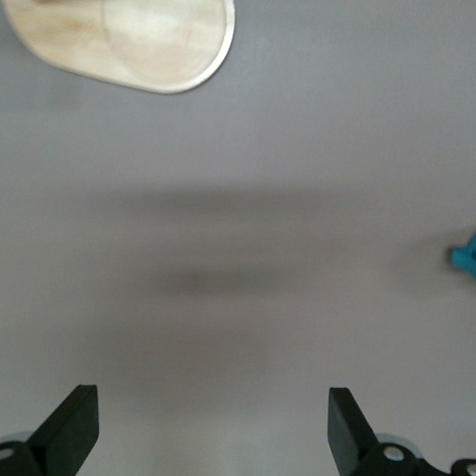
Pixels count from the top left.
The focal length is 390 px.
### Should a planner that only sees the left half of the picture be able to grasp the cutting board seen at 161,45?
yes

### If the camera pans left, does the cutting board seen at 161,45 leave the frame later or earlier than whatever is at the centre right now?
later

